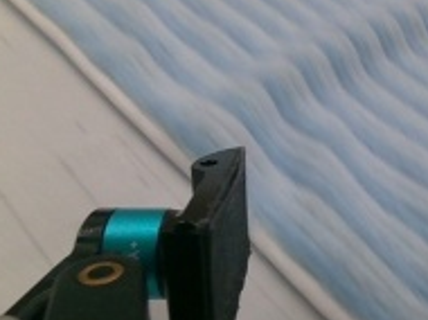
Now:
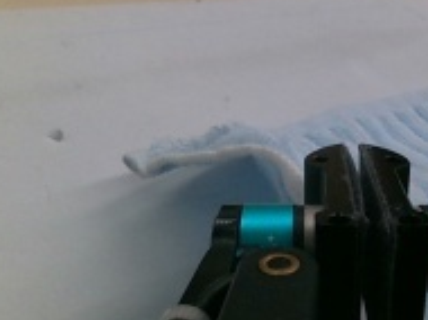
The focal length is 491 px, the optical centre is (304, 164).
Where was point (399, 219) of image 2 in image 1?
on the gripper
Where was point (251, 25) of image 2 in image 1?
out of view
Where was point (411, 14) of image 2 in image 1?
out of view
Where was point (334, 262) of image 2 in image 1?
on the gripper
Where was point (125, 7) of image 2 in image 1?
out of view
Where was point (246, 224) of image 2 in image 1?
on the gripper
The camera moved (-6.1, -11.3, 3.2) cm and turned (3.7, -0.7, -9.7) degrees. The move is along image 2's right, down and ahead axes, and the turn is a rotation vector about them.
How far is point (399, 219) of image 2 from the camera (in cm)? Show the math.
Match in image 1: it moves with the camera, so can't triangulate
Depth ≈ 7.7 cm
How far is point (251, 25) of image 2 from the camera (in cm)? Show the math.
Match in image 1: out of view, so can't triangulate
Depth ≈ 31.3 cm
